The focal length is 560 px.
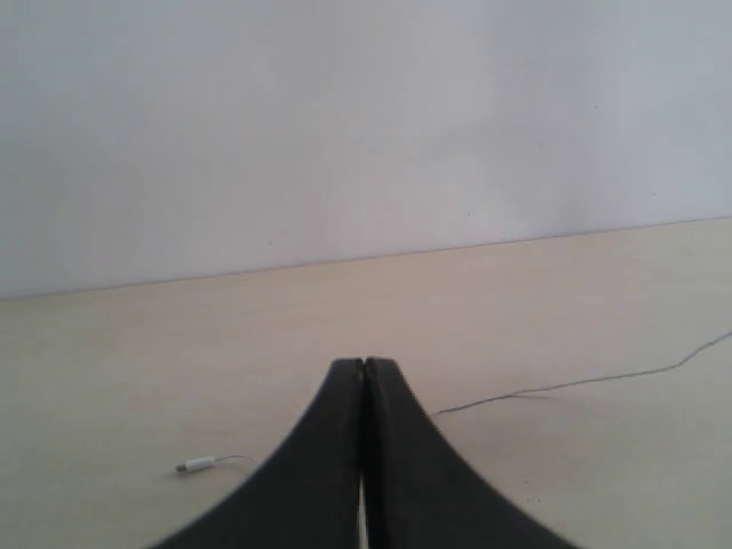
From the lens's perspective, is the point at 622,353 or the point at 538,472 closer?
the point at 538,472

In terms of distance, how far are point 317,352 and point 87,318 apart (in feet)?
0.92

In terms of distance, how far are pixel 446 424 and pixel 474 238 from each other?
0.33 metres

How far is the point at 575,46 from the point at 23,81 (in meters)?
0.58

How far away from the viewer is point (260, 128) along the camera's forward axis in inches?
24.31

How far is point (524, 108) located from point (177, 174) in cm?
39.6

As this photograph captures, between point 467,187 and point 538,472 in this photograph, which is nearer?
point 538,472

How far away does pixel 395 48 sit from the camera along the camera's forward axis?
59.4cm

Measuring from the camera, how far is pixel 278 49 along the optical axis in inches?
22.96

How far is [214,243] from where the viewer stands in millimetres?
673

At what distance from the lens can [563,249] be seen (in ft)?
2.19

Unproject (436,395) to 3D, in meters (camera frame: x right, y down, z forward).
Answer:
(0.058, 0.115, 0.446)

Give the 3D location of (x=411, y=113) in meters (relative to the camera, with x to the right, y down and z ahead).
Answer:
(0.053, -0.151, 0.626)

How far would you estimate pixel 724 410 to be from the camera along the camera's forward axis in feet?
1.32

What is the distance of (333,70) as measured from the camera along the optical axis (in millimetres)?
598

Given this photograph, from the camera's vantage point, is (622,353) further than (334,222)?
No

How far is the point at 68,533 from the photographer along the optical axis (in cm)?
35.6

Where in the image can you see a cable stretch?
(551, 388)
